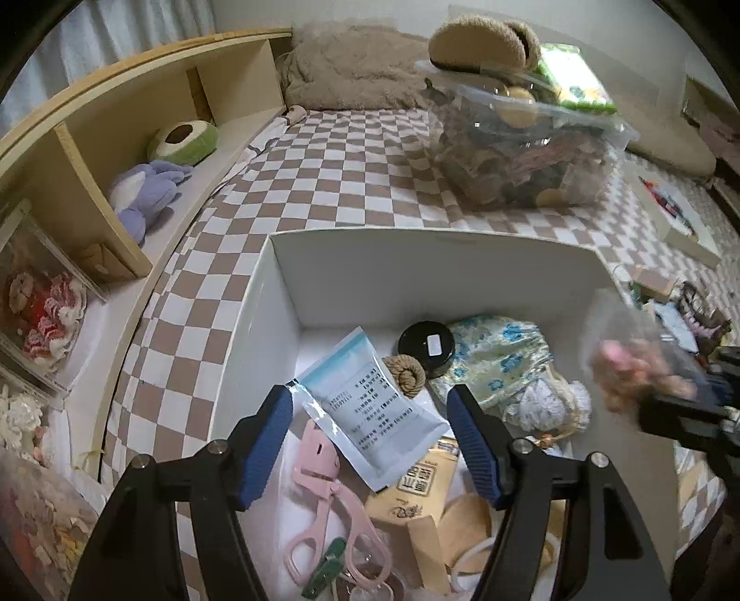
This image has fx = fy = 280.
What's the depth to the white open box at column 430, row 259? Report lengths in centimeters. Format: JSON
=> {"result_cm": 19.8}
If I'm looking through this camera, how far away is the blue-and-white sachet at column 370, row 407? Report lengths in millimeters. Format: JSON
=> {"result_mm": 182}
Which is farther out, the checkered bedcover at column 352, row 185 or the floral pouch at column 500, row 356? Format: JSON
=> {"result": "checkered bedcover"}
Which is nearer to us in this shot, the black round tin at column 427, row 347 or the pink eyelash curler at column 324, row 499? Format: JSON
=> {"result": "pink eyelash curler"}
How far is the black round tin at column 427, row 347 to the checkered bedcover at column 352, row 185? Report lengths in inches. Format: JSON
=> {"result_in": 12.3}
